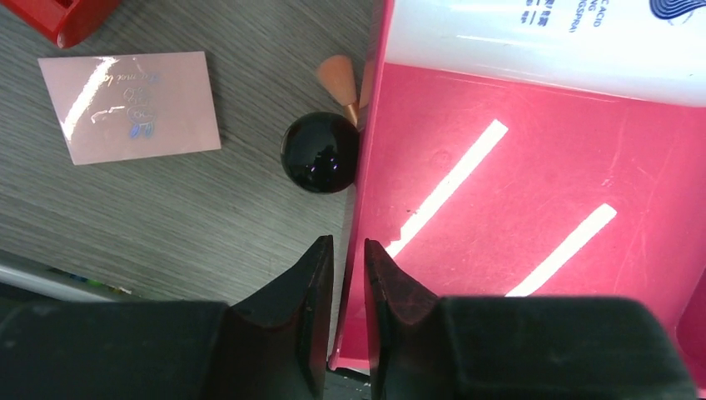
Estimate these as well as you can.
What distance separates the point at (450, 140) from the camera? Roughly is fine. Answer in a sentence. The range from the camera to the point at (450, 140) is 156 millimeters.
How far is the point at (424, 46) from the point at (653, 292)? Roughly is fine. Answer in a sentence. A string stretched from the point at (424, 46) to the point at (653, 292) would measure 175 millimeters.
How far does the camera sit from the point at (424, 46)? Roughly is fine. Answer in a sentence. Relative to the camera, the point at (424, 46) sits at a depth of 110 millimeters.
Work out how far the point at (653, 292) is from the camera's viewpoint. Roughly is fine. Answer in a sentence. In this image, the depth of the point at (653, 292) is roughly 180 millimeters.
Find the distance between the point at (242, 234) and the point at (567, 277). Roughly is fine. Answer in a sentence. Measured in 3D, the distance from the point at (242, 234) to the point at (567, 277) is 188 millimeters.
